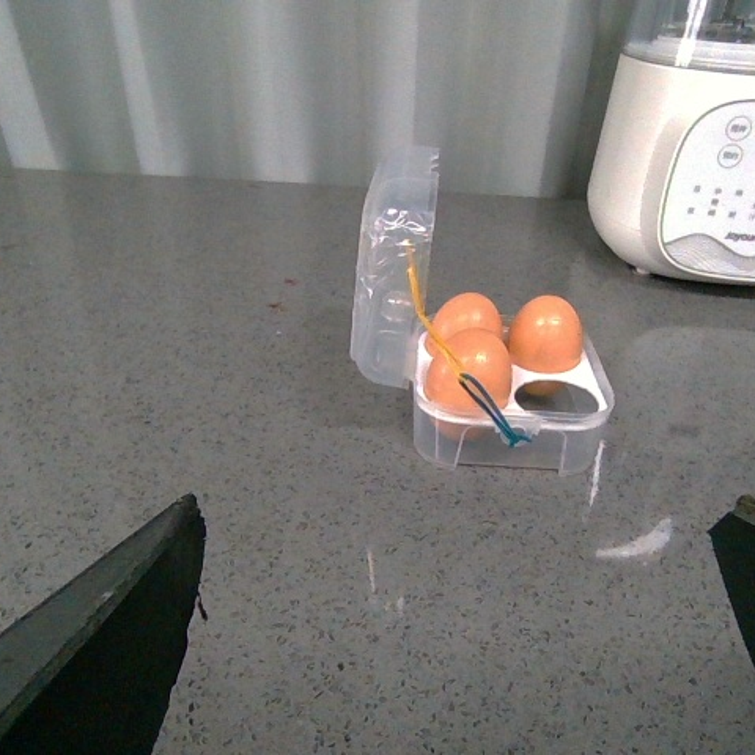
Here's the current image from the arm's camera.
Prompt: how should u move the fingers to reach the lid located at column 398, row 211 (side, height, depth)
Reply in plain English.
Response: About 1.0 centimeters to the left, 0.2 centimeters up and 18.4 centimeters forward.

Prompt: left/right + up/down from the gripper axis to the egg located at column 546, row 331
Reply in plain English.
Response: The alignment correction needed for the egg located at column 546, row 331 in gripper coordinates is 6.8 centimeters to the right and 7.2 centimeters down.

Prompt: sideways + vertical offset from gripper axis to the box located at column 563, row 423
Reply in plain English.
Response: The in-plane displacement from the gripper axis to the box located at column 563, row 423 amounts to 6.9 centimeters to the right and 9.7 centimeters down.

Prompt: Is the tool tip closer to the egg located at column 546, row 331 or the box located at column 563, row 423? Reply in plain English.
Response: It would be the box.

